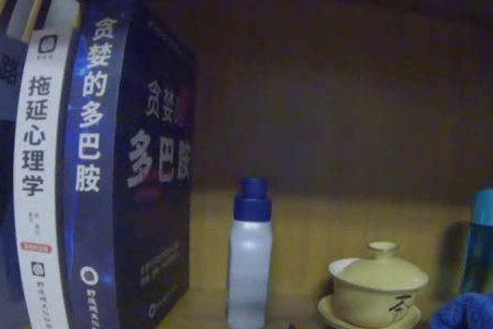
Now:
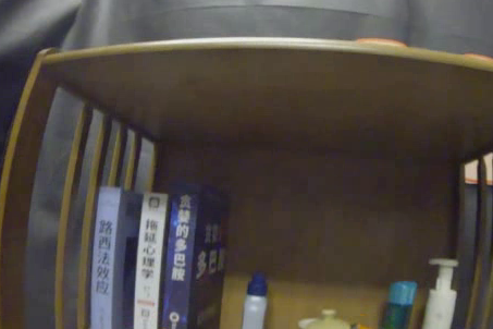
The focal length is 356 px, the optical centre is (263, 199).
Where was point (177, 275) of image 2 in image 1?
[87, 180]
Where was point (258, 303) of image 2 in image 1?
[256, 235]
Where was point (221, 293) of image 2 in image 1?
[187, 222]
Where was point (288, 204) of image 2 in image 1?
[292, 68]
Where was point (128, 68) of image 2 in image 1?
out of view
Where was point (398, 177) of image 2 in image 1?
[452, 40]
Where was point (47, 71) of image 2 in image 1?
out of view
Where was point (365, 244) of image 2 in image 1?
[416, 134]
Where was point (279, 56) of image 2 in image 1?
out of view
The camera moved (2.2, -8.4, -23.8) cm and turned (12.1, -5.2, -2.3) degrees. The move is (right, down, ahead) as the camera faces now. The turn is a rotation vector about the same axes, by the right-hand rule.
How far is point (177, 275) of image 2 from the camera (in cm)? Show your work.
Match in image 1: (87, 180)
Lens distortion: too large to triangulate
Estimated depth: about 43.3 cm
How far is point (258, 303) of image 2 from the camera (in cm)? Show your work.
Match in image 1: (256, 235)
Lens distortion: too large to triangulate
Estimated depth: about 47.7 cm
